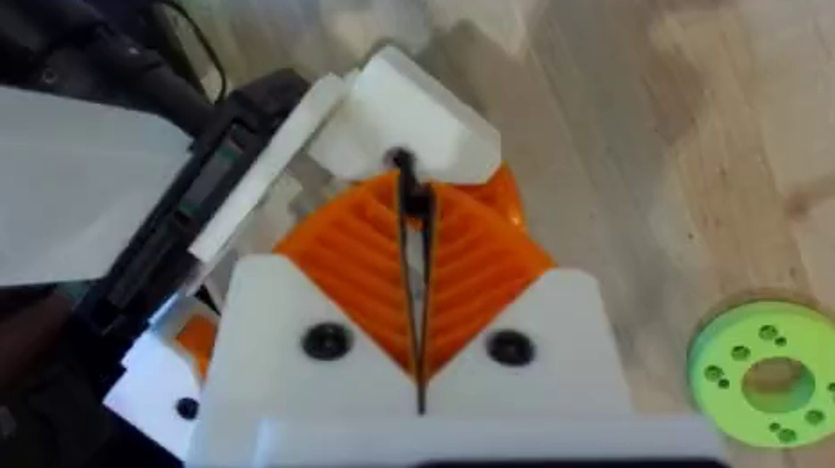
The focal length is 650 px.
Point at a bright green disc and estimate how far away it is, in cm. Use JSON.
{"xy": [776, 368], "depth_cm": 38.2}
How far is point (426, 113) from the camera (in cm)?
20.0
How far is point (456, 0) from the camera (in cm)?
36.0
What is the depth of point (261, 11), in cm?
38.4
